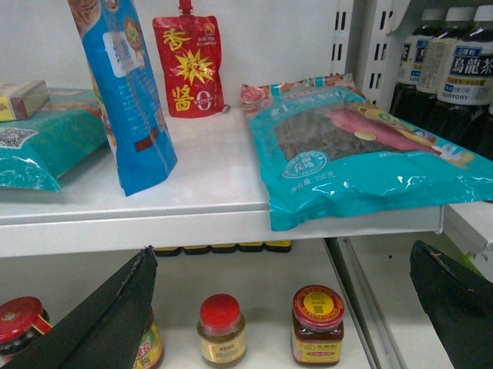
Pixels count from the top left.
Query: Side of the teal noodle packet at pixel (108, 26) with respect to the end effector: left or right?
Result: left
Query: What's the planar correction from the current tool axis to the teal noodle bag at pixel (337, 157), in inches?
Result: 2.7 in to the right, 1.7 in down
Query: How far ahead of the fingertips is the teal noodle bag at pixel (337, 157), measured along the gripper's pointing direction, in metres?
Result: 0.176 m
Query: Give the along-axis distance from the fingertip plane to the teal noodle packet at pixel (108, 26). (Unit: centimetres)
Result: 20.0 cm
